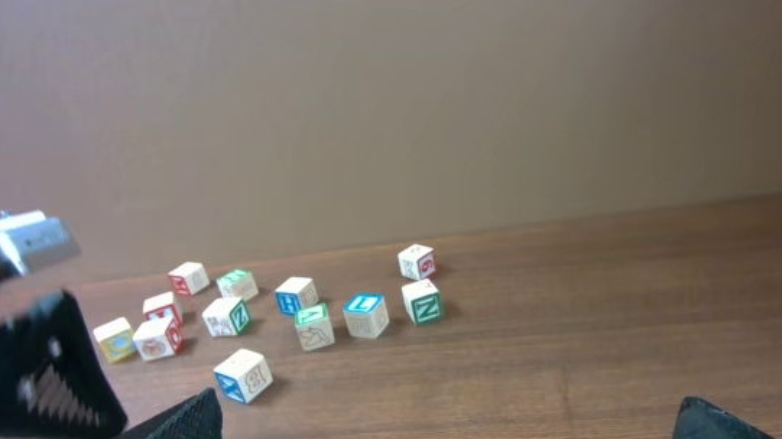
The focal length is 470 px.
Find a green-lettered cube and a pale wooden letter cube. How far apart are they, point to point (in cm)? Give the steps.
Green-lettered cube: at (312, 319), depth ~ 43.9 cm
Pale wooden letter cube: at (113, 334), depth ~ 46.9 cm
Offset in the image plane ~ 21.2 cm
Depth offset = 46.9 - 43.9 = 3.0 cm
Total distance = sqrt(offset in the image plane**2 + depth offset**2) = sqrt(21.2**2 + 3.0**2) = 21.4 cm
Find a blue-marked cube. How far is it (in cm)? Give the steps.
Position in the image: (297, 293)
Edge pixels: (277, 304), (314, 284)
Apparent span = sqrt((314 - 277)**2 + (304 - 284)**2) = 42 px
Real span ~ 4.4 cm
Depth = focal length * real span / apparent span = 470 * 4.4 / 42 = 49.2 cm
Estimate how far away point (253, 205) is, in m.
0.626
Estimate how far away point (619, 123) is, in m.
0.575
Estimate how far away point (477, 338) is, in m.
0.421
